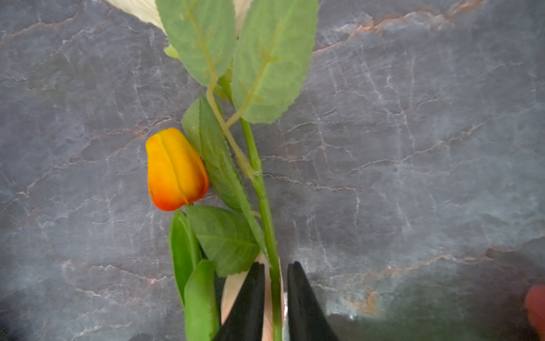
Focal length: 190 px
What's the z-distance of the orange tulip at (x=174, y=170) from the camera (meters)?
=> Measured from the camera, the orange tulip at (x=174, y=170) is 0.103 meters away.
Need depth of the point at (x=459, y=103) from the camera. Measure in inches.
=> Relative to the camera, the point at (x=459, y=103) sits at a depth of 4.0 inches.
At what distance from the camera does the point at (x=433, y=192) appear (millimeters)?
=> From where the picture was taken, the point at (x=433, y=192) is about 104 millimeters away.
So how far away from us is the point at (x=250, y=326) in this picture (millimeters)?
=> The point at (x=250, y=326) has a depth from the camera of 63 millimeters.
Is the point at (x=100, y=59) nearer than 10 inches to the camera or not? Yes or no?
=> yes
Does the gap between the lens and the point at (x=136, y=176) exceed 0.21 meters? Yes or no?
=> no
